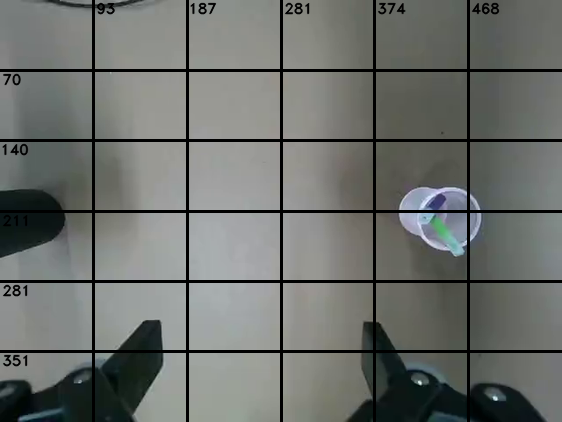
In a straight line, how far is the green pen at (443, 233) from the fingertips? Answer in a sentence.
The Euclidean distance from the gripper fingertips to the green pen at (443, 233) is 40.8 cm.
